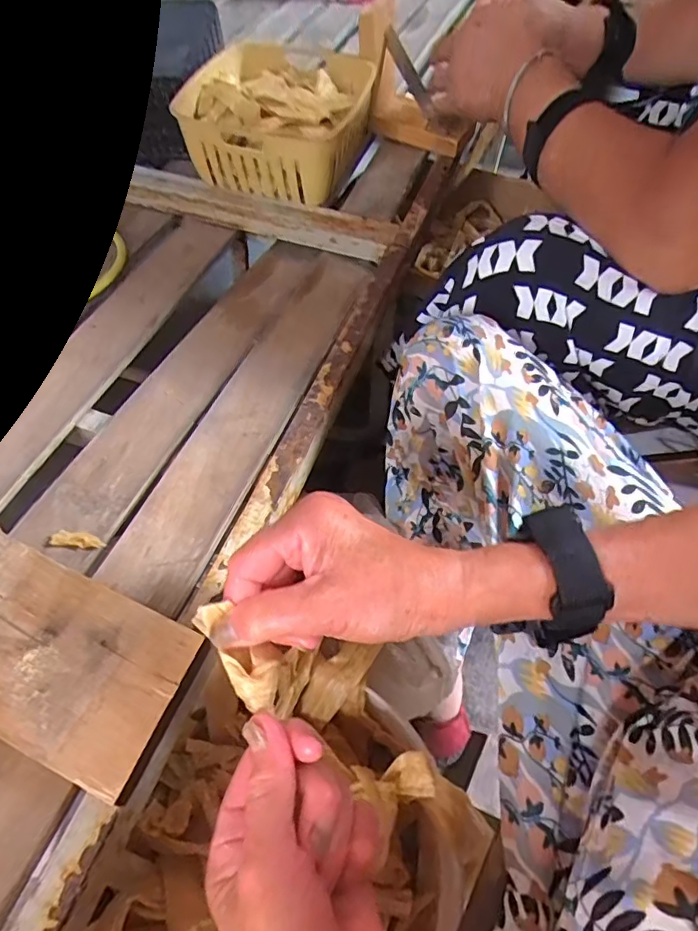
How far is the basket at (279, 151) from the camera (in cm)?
59.9
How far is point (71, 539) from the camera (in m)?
0.346
